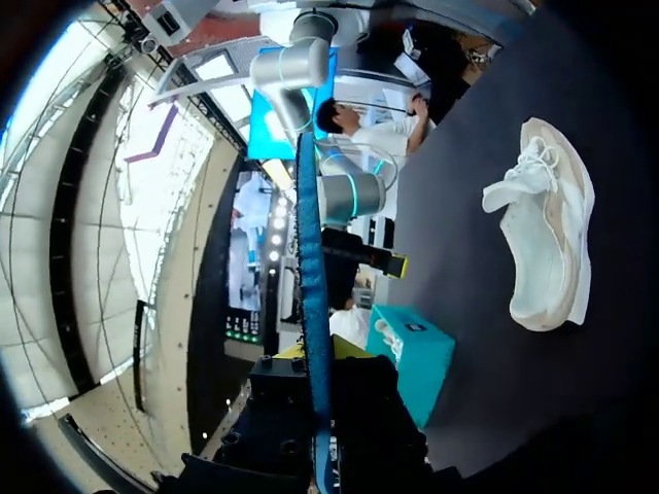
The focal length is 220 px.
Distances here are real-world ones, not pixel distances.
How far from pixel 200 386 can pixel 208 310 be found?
2417 millimetres

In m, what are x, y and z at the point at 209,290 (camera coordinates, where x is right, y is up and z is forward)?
(-3.250, -1.068, 5.333)

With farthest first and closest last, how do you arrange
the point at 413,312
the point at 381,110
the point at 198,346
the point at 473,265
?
the point at 198,346 > the point at 381,110 > the point at 413,312 > the point at 473,265

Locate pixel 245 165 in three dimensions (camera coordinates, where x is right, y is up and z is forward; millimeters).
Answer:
(-2510, 2670, 5991)

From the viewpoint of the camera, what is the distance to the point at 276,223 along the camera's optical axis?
20.570 ft

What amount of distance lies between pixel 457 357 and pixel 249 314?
6.408m

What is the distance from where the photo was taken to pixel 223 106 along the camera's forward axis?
2828 mm

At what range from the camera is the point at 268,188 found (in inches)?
242.01

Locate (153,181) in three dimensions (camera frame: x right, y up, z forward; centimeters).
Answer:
(-372.6, 151.5, 340.1)

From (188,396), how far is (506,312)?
281.08 inches

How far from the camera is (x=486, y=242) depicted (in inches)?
14.08

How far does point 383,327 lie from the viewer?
0.698 metres

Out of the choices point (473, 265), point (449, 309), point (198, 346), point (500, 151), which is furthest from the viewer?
point (198, 346)

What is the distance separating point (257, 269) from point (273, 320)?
1607mm

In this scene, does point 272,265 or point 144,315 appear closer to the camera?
point 144,315

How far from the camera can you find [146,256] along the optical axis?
375.0 cm

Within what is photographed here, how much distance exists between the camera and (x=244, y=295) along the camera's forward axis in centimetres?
602.1

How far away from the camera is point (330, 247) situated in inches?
11.57

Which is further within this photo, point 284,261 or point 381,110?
point 284,261

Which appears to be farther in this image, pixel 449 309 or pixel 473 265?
pixel 449 309

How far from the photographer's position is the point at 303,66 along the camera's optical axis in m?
0.341

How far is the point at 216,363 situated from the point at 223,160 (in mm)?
5961

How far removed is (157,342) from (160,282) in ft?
5.139
